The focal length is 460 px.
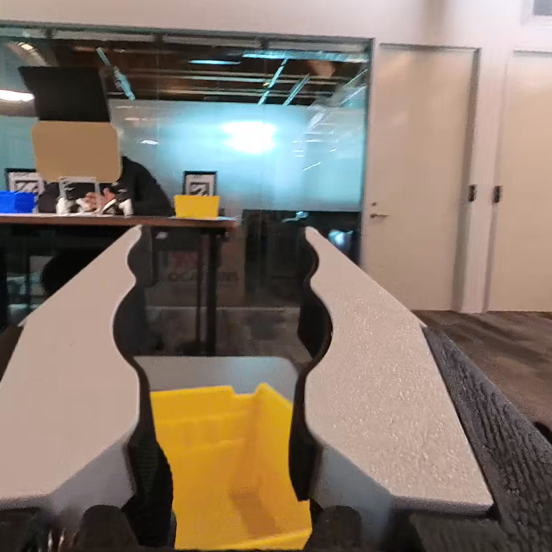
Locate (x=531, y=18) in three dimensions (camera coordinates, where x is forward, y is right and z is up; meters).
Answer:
(4.283, 2.175, 2.280)

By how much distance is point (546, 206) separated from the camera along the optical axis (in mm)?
4602

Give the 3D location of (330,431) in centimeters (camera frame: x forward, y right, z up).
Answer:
(7.4, 0.8, -2.4)

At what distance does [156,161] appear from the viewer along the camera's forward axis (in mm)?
3976

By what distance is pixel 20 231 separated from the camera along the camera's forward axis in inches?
71.04

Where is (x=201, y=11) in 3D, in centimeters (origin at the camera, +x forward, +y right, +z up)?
(376.5, -66.8, 224.1)

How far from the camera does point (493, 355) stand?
3.267 meters

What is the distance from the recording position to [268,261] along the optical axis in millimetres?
4348

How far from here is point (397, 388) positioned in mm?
83

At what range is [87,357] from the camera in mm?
82

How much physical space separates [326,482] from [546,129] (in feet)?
17.083

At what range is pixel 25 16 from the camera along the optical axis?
351.8 centimetres

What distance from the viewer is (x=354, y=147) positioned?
4.289m
